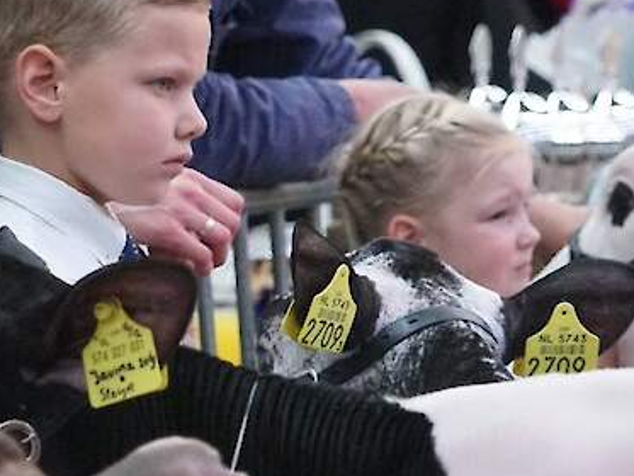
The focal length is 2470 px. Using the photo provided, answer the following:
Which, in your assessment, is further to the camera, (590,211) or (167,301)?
(590,211)

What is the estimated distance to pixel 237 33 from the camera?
4.43 metres

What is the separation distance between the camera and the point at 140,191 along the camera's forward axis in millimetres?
3057

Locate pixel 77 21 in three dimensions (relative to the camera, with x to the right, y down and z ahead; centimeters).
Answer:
(-29, -26, 302)

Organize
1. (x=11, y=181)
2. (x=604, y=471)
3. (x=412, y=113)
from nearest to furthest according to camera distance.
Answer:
(x=604, y=471), (x=11, y=181), (x=412, y=113)

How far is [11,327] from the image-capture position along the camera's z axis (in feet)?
8.91

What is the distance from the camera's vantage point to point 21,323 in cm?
271

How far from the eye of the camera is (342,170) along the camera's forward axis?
3793 millimetres

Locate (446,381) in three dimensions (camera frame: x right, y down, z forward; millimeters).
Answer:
(163, 181, 3113)

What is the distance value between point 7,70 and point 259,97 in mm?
767

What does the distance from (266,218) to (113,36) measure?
1.37 metres

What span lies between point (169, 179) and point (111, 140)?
0.11 metres

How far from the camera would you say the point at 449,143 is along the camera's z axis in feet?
11.9

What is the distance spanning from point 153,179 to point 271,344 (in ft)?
1.20

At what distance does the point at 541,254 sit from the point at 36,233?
1369mm

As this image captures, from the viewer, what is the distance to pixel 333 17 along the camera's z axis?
14.8ft

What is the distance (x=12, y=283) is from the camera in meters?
2.74

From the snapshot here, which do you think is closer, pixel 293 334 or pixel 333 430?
pixel 333 430

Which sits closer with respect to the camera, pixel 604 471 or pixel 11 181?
pixel 604 471

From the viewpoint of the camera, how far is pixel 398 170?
364 centimetres

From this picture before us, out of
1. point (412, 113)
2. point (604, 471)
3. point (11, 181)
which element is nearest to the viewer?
point (604, 471)

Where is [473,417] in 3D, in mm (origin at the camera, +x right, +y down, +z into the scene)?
(167, 191, 2639)

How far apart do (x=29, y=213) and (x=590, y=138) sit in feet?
6.45
